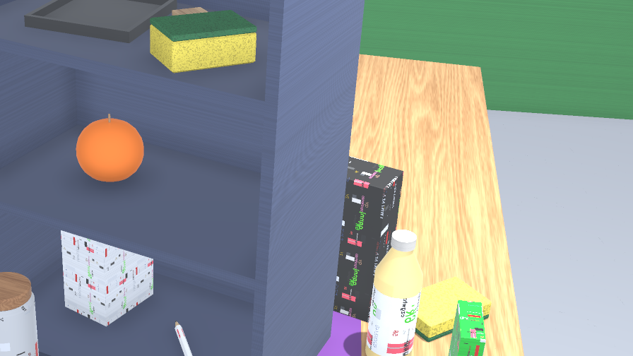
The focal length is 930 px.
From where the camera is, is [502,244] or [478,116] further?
[478,116]

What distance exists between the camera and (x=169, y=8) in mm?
1067

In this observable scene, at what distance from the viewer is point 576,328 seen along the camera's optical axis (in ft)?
8.86

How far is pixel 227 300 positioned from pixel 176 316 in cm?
7.5

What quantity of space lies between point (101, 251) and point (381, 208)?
1.147 feet

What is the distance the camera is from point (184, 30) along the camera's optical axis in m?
0.91

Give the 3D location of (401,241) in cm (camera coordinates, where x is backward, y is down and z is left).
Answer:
(-111.1, 7.6, -10.1)

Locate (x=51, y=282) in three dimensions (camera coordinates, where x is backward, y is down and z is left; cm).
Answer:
(-126.1, 14.2, 35.7)

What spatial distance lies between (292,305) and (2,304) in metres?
0.32

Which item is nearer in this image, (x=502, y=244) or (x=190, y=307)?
(x=190, y=307)

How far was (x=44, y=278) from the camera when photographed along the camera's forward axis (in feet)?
4.16

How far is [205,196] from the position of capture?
110.1cm

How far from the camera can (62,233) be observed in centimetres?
116.2

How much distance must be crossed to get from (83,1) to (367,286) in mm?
509

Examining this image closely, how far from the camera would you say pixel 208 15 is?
3.124ft

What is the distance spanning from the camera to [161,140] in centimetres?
120.5

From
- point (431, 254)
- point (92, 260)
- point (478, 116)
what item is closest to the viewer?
point (92, 260)
